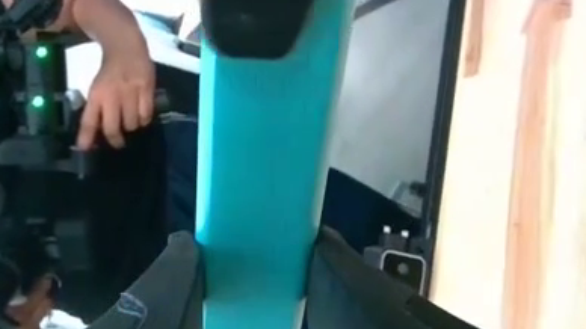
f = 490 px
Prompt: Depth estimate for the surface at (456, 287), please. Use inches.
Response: 16.2 in

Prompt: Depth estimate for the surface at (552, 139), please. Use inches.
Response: 15.0 in

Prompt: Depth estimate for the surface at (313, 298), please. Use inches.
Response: 3.7 in

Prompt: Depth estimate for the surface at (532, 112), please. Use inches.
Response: 15.8 in

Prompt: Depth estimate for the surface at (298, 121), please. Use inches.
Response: 3.5 in

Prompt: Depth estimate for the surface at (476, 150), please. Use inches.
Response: 17.1 in

